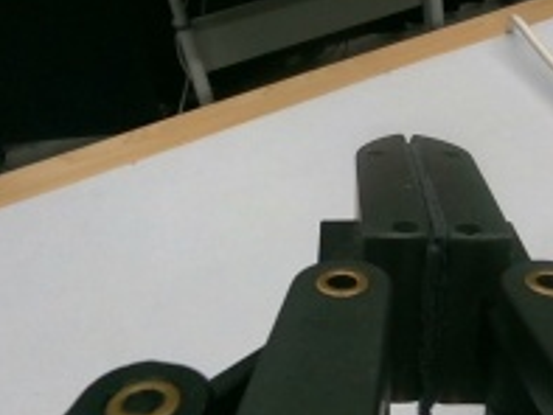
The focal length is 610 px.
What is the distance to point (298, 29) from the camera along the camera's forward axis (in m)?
1.922

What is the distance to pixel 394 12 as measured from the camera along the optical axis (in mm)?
1962

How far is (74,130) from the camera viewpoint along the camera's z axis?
6.844ft

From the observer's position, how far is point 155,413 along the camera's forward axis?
63mm

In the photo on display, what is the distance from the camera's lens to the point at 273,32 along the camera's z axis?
1.907m

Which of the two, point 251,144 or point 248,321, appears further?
point 251,144

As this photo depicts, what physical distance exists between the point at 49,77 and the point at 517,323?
209.8 centimetres

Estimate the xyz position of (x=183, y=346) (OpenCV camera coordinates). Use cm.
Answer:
(-4.0, 6.2, 28.0)

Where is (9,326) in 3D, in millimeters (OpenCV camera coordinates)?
(-131, 60, 324)

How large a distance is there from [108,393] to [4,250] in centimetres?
35.3

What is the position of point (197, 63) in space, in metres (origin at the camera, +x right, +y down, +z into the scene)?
(-0.220, -0.420, 1.829)

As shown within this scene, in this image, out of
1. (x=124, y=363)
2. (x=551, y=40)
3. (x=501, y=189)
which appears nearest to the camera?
(x=124, y=363)

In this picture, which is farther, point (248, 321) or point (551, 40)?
point (551, 40)

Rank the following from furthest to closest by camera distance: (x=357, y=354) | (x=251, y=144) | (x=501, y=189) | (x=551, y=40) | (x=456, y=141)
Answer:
(x=551, y=40) > (x=251, y=144) > (x=456, y=141) > (x=501, y=189) > (x=357, y=354)

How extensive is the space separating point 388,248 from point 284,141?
0.347 metres

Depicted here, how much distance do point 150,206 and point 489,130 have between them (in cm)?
21.9

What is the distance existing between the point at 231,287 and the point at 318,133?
157 mm

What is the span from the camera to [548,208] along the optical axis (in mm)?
297

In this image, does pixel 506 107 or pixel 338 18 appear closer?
pixel 506 107

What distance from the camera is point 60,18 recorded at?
189.9 centimetres

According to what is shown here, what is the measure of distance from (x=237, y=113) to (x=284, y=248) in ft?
0.756

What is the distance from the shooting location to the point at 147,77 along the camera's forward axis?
1.974 metres

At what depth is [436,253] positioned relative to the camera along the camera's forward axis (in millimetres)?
83
